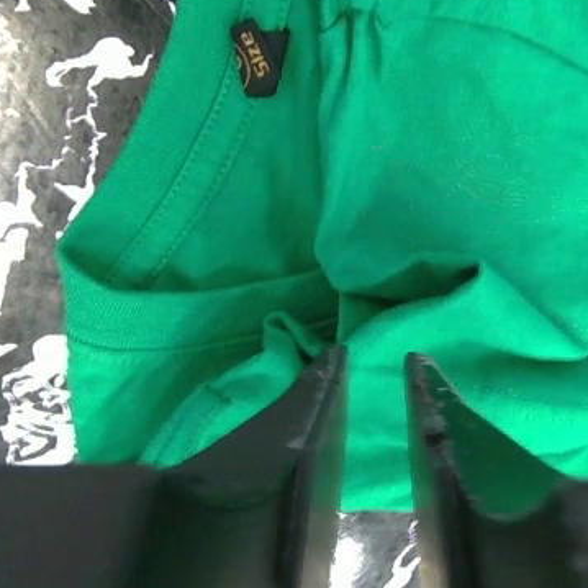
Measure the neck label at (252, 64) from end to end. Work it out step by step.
Actual size ~ 1.6 cm
Endpoints: (246, 94), (261, 29)
Apparent size = sqrt((261 - 246)**2 + (94 - 29)**2) = 67 px
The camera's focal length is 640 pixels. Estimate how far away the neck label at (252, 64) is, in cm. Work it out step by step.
Distance = focal length * actual size / apparent size = 640 * 1.6 / 67 = 15.3 cm
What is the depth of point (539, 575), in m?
0.040
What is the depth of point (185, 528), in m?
0.043
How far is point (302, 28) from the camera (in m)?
0.158
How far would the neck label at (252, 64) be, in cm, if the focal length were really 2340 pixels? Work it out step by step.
Distance = focal length * actual size / apparent size = 2340 * 1.6 / 67 = 55.9 cm
